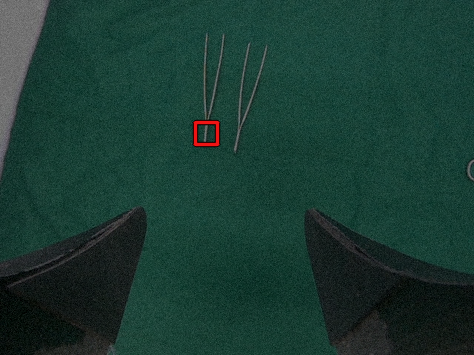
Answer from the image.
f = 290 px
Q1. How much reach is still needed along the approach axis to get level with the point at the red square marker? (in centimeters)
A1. about 17.2 cm

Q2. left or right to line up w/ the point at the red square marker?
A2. left

